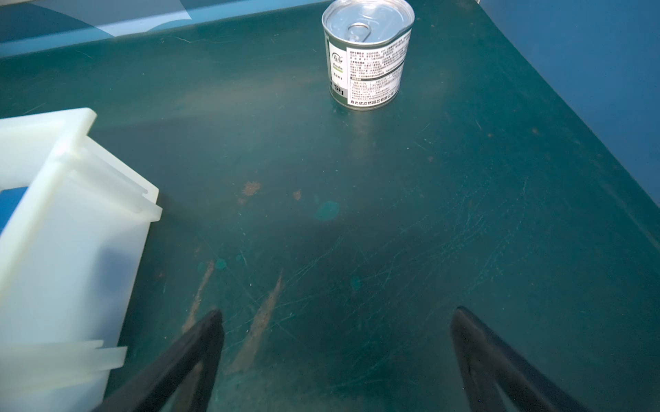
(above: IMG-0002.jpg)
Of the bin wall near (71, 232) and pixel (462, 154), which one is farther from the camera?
pixel (462, 154)

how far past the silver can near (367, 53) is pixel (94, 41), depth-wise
about 13.8 cm

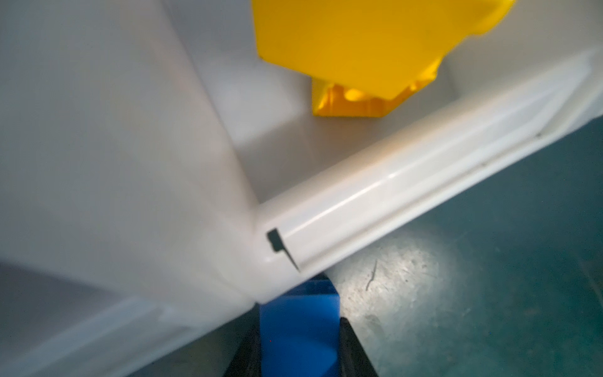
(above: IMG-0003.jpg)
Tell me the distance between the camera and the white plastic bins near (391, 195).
about 5.8 cm

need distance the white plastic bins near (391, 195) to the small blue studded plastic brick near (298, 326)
about 5.7 cm

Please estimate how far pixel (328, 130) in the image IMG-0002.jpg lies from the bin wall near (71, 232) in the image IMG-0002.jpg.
about 18.6 cm

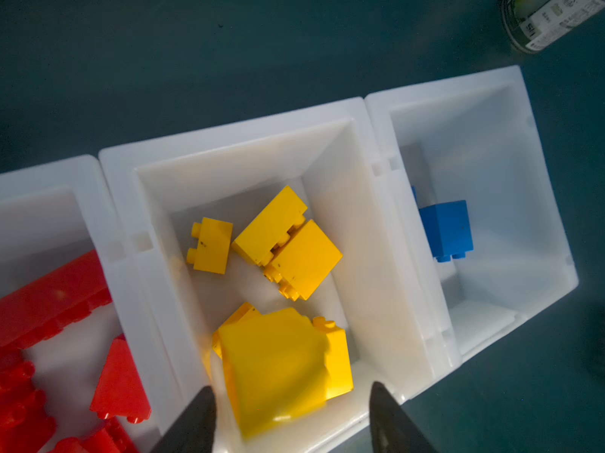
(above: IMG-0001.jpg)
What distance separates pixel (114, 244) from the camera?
about 9.2 cm

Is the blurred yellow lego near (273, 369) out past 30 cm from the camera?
no

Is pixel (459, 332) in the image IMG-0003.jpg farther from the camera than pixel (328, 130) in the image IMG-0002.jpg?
no

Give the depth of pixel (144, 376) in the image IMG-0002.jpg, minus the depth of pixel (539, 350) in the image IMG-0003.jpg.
-4.2 cm

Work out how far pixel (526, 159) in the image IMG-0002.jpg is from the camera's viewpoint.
about 19.5 cm

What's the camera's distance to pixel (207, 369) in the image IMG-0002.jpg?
about 8.5 cm

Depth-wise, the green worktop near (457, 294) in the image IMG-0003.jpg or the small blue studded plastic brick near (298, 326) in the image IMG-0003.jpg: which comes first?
the small blue studded plastic brick

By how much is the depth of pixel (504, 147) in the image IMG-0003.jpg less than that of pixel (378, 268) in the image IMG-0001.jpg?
7.5 cm

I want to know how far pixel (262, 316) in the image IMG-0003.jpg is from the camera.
about 7.6 cm

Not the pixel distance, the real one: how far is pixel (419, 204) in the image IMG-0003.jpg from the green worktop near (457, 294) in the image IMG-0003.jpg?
about 7.1 cm

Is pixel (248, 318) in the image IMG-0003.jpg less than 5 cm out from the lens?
no

